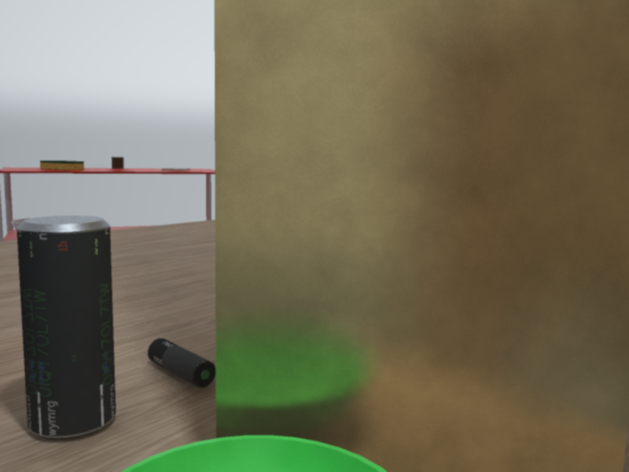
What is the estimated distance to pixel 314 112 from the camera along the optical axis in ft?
0.915

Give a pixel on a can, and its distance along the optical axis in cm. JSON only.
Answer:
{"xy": [67, 325], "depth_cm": 33.8}

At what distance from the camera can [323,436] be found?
0.304m

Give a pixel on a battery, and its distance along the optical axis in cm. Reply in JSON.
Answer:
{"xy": [182, 363], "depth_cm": 43.8}

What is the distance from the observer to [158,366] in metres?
0.473

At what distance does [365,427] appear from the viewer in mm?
304

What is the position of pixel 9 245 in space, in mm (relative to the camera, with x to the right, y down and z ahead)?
(-551, 18, 1030)

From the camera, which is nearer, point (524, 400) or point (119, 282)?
point (524, 400)

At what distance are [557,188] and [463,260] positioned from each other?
0.060m

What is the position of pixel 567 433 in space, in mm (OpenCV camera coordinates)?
(137, 107, 310)

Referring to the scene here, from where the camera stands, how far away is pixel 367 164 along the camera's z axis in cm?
28.4

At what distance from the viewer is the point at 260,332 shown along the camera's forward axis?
0.294 metres

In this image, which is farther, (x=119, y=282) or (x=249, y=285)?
(x=119, y=282)

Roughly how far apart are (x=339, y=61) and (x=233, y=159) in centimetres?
7.0

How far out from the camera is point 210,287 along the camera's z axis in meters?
0.750

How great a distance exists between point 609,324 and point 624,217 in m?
0.057

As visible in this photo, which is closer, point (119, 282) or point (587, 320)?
point (587, 320)

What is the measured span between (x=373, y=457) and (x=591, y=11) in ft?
0.827

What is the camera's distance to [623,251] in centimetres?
29.6
